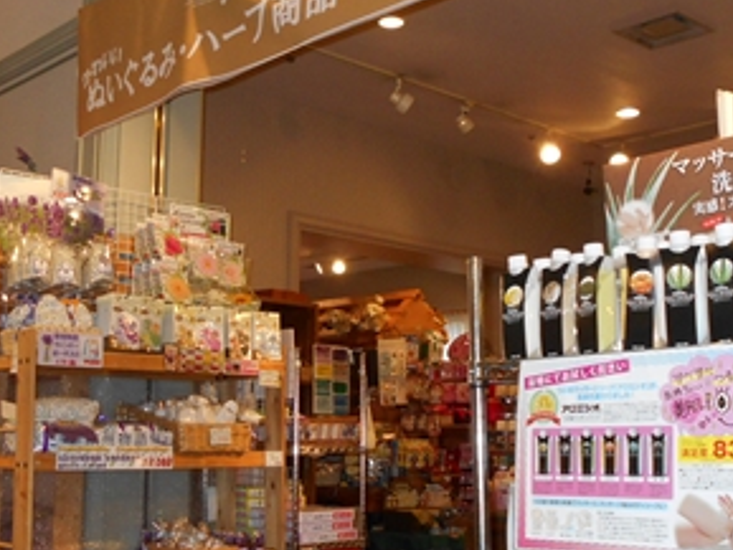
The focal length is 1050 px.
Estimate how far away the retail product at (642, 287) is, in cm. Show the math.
Edge pixels: (645, 237), (644, 349)
Physical span ≈ 17.1 cm
Span in the image = √((645 − 644)² + (349 − 237)²) = 112 px
Distance from the camera = focal length × physical span ÷ span in the image = 1050 × 17.1 ÷ 112 = 160.3 cm
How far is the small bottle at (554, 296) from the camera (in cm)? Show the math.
Edge pixels: (556, 248), (549, 356)
Physical span ≈ 17.6 cm
Span in the image = √((556 − 549)² + (356 − 248)²) = 108 px
Distance from the camera = focal length × physical span ÷ span in the image = 1050 × 17.6 ÷ 108 = 171.1 cm
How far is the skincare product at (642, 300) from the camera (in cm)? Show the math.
Edge pixels: (645, 237), (644, 349)
Physical span ≈ 17.1 cm
Span in the image = √((645 − 644)² + (349 − 237)²) = 112 px
Distance from the camera = focal length × physical span ÷ span in the image = 1050 × 17.1 ÷ 112 = 160.3 cm
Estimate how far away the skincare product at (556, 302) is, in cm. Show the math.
Edge pixels: (556, 248), (549, 356)
Physical span ≈ 17.6 cm
Span in the image = √((556 − 549)² + (356 − 248)²) = 108 px
Distance from the camera = focal length × physical span ÷ span in the image = 1050 × 17.6 ÷ 108 = 171.1 cm
